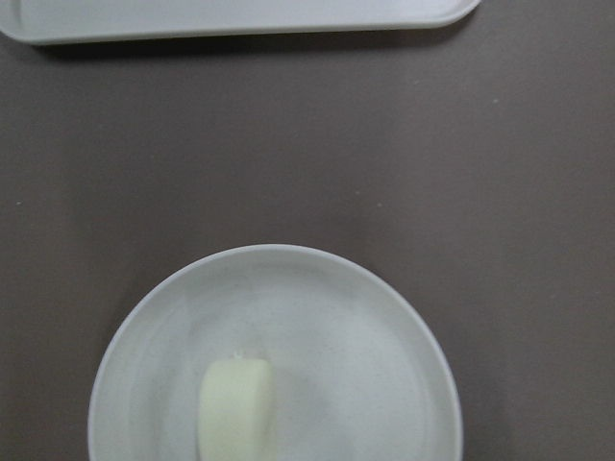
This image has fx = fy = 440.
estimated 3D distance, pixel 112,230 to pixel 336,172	14 centimeters
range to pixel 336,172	26 centimeters
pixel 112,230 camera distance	27 centimeters
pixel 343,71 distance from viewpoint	26 centimeters
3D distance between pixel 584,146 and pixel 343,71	14 centimeters
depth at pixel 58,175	28 centimeters
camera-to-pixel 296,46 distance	27 centimeters
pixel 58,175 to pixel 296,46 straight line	17 centimeters
